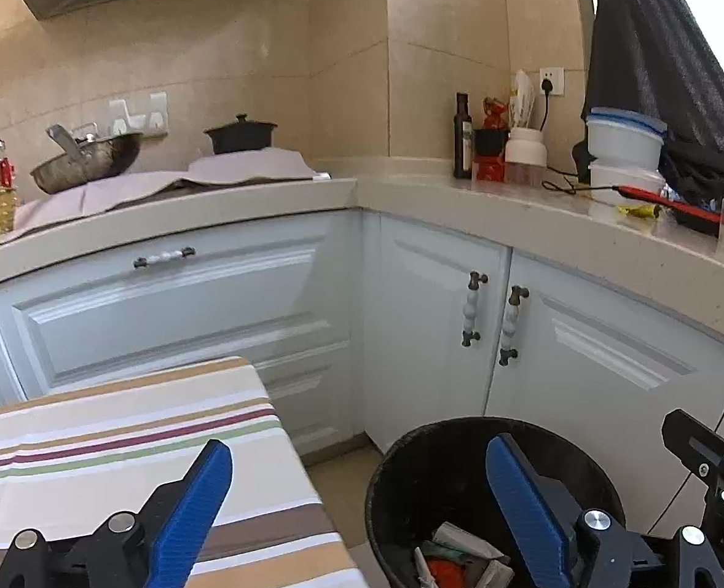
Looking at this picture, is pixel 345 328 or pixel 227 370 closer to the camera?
pixel 227 370

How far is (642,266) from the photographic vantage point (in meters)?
0.298

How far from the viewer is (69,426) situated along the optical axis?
11.70 inches

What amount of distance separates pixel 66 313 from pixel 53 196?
1.009 feet

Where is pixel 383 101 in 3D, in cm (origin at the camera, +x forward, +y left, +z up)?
(85.4, -5.4, 48.3)

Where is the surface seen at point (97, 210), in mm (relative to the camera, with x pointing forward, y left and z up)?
(568, 490, 175)

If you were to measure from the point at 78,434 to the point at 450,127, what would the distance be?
1.018 meters

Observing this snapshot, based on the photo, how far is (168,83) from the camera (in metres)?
0.961

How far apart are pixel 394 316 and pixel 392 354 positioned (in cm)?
9.4

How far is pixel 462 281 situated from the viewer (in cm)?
58.7

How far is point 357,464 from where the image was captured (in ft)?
3.375

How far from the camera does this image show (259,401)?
0.355m

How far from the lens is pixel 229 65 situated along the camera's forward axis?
1.039 m

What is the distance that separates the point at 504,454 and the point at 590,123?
814mm

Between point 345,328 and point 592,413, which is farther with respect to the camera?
point 345,328

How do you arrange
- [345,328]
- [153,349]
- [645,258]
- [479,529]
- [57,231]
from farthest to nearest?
[345,328], [153,349], [57,231], [479,529], [645,258]

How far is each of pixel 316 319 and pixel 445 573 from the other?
1.993 ft

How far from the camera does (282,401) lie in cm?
87.3

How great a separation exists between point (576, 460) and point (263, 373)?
0.670 meters

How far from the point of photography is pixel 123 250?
58.9cm

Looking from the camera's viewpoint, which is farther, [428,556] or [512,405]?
[512,405]

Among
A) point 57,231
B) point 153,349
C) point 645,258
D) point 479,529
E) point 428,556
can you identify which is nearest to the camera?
point 645,258

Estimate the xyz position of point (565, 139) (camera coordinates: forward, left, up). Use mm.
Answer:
(875, -555, 448)
